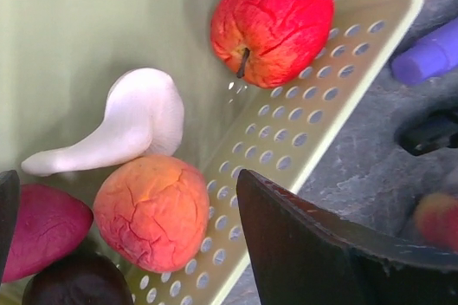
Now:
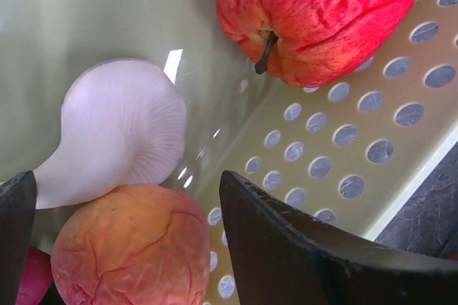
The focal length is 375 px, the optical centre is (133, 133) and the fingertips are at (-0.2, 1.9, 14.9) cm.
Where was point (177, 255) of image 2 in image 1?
[187, 194]
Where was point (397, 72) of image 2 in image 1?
[325, 73]
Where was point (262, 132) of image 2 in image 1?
[244, 126]
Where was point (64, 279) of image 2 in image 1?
[107, 214]
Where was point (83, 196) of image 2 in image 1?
[117, 159]
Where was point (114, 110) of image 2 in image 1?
[142, 100]
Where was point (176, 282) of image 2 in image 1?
[187, 211]
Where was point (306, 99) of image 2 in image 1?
[273, 100]
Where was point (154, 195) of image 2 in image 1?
[168, 159]
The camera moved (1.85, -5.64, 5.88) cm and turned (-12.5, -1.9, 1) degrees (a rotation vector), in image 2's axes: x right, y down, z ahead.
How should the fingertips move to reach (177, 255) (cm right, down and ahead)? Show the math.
Match in image 1: (187, 194)
Lens distortion: small
Corrected for the turn = (187, 194) rotated by (12.5, 1.9, -1) degrees = (199, 111)
Disparity in y = 111 - 255 = -144 px
Pixels from centre = 111 - 133 = -22 px
Depth = (focal length * move down - pixels from centre * move ahead) / disparity = (375 * (-5.64) - (-22) * 5.88) / (-144) = (-2115 - (-129.36)) / (-144) = -1985.64 / (-144) = 13.8 cm
Right of the camera = (x - centre x) * depth / focal length = (177 - 133) * 13.8 / 375 = 1.6 cm
Down from the camera = (y - centre y) * depth / focal length = (255 - 133) * 13.8 / 375 = 4.5 cm
Offset = (right, down, depth) - fingertips = (1.6, 4.5, 13.8) - (-0.2, 1.9, 14.9) = (1.8, 2.6, -1.1) cm
Between the fingers? maybe
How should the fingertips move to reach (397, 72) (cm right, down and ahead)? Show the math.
Match in image 1: (325, 73)
Lens distortion: small
Corrected for the turn = (325, 73) rotated by (12.5, 1.9, -1) degrees = (352, -21)
Disparity in y = -21 - 72 = -93 px
Pixels from centre = -21 - 133 = -154 px
Depth = (focal length * move down - pixels from centre * move ahead) / disparity = (375 * (-5.64) - (-154) * 5.88) / (-93) = (-2115 - (-905.52)) / (-93) = -1209.48 / (-93) = 13.0 cm
Right of the camera ≈ 9.3 cm
Down from the camera ≈ -2.2 cm
Offset = (right, down, depth) - fingertips = (9.3, -2.2, 13.0) - (-0.2, 1.9, 14.9) = (9.5, -4.1, -1.9) cm
Between the fingers? no
